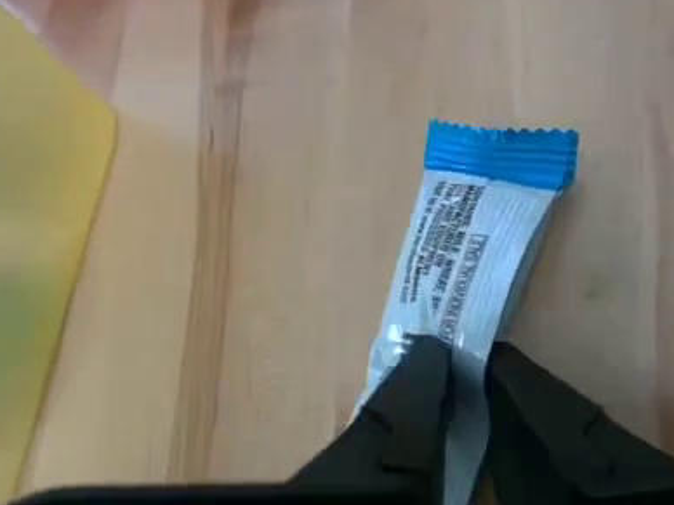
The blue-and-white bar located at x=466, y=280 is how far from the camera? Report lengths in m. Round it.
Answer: approximately 0.09 metres
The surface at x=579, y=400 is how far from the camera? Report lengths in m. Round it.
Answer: approximately 0.07 metres
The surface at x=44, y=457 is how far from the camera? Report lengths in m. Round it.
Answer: approximately 0.13 metres
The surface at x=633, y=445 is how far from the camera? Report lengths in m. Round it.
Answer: approximately 0.06 metres
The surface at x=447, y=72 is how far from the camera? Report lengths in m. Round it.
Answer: approximately 0.11 metres
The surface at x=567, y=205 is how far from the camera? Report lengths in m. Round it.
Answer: approximately 0.09 metres
